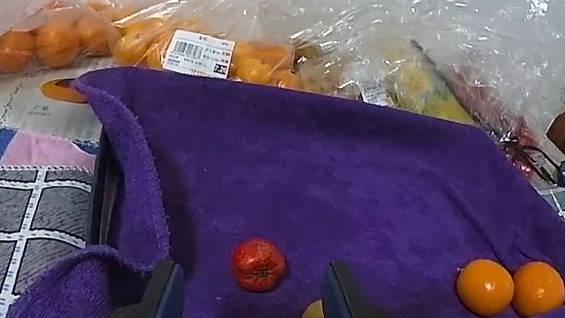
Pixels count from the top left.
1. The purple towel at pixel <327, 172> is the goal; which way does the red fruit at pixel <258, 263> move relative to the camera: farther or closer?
farther
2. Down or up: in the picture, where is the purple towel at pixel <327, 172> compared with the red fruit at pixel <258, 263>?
up
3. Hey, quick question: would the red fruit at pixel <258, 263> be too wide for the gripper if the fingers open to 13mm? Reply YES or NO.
YES
